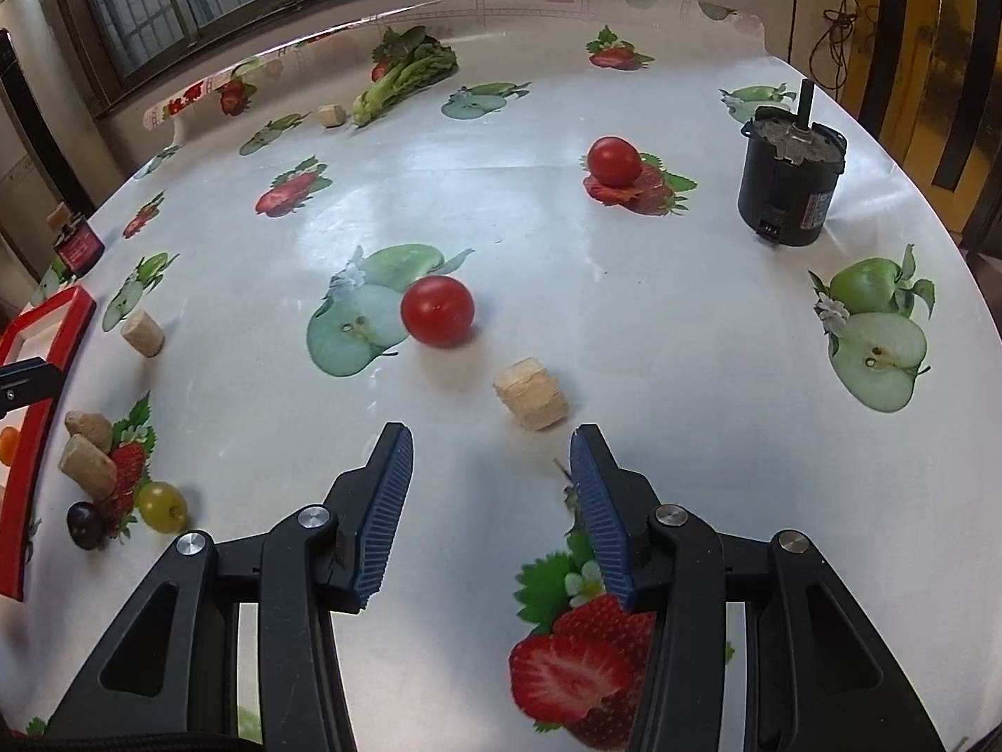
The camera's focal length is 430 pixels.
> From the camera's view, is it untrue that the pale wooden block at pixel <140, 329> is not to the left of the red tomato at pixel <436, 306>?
yes
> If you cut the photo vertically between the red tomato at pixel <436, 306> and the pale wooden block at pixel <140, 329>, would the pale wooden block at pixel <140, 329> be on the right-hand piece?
no
